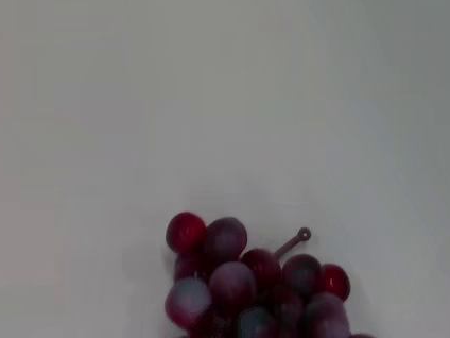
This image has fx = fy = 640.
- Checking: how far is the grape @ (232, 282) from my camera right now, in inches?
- about 10.4 inches
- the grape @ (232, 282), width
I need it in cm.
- about 1.8 centimetres
